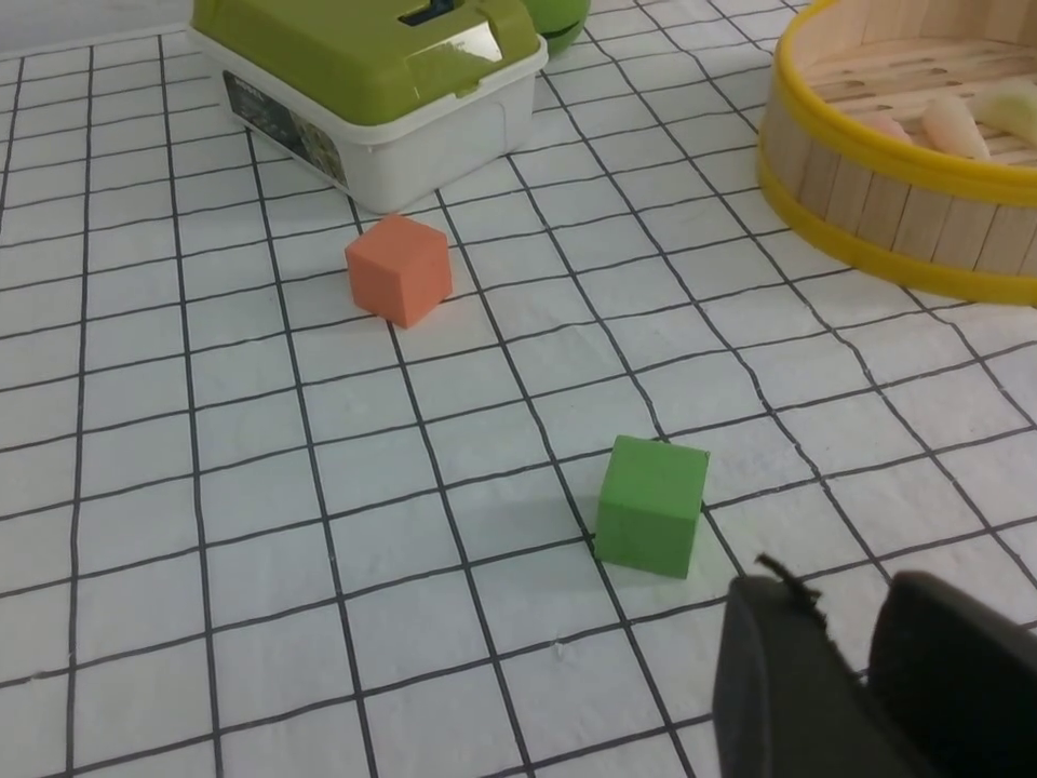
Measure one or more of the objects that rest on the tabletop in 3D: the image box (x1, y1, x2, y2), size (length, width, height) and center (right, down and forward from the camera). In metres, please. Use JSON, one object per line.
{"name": "green cube", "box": [595, 435, 710, 578], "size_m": [0.035, 0.033, 0.034], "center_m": [0.048, 0.046, 0.359]}

